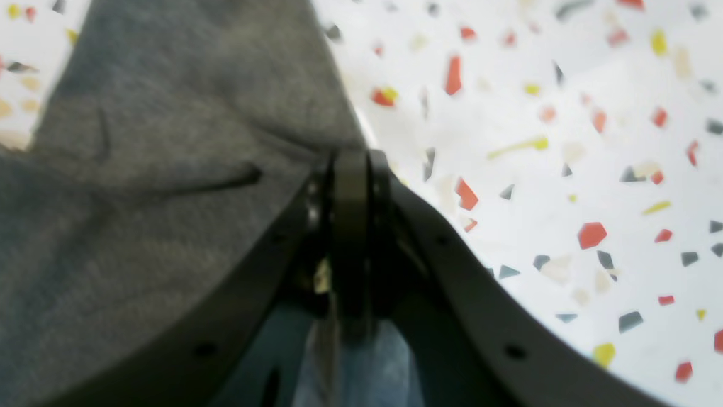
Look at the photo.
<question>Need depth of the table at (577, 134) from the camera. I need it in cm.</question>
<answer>18.5 centimeters</answer>
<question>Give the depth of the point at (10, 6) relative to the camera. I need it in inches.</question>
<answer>7.5 inches</answer>
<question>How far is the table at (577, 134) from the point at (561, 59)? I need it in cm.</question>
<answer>3.6 centimeters</answer>
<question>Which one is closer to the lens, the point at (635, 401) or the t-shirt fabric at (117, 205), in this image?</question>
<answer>the point at (635, 401)</answer>
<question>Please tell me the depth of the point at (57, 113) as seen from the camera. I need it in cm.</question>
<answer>17.6 centimeters</answer>
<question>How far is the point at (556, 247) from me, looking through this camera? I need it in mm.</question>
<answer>187 millimeters</answer>
